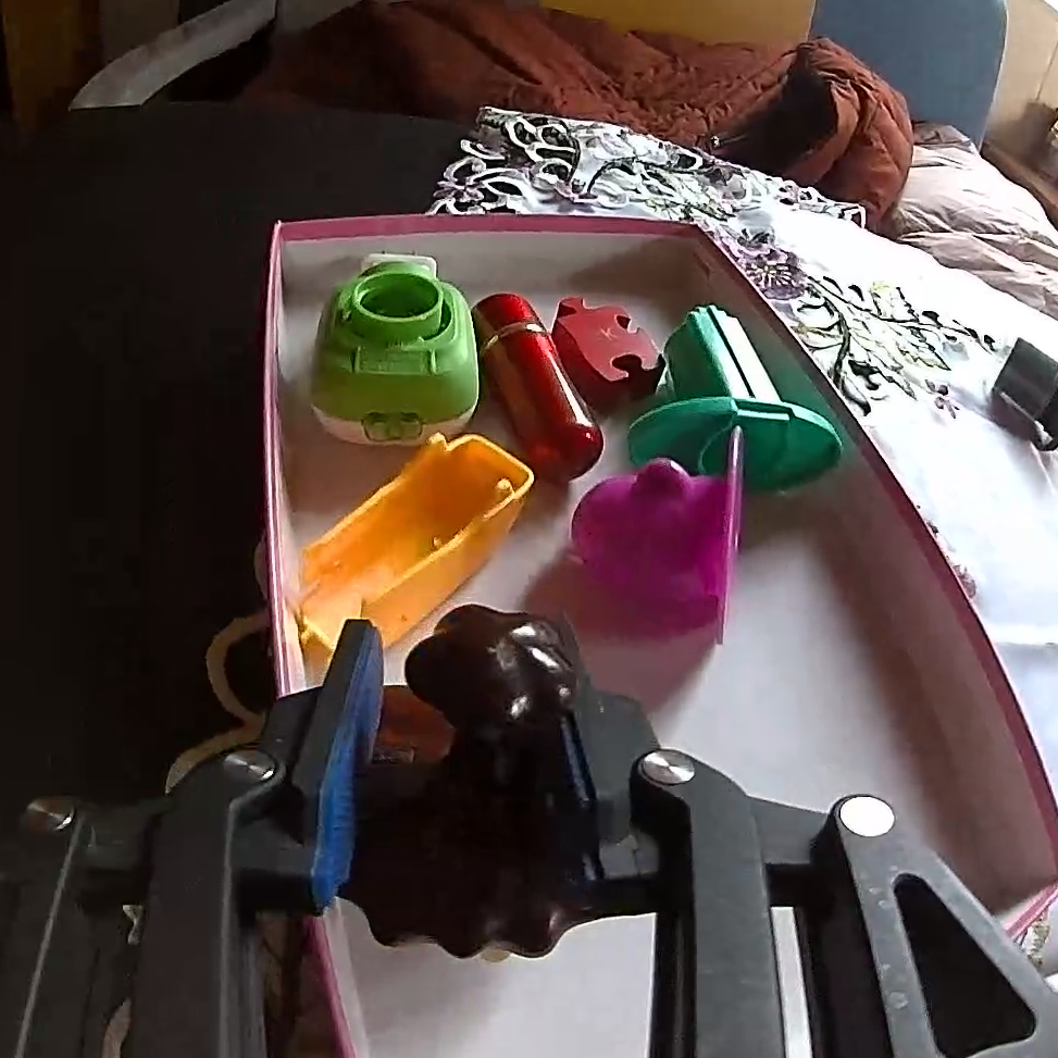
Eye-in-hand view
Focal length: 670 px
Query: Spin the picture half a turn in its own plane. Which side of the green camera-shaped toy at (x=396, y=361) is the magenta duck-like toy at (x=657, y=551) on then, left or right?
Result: left
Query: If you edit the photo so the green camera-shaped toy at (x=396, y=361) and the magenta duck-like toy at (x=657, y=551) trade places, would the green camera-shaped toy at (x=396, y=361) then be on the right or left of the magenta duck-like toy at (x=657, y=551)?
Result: right
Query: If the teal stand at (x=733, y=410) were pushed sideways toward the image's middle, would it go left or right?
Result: left
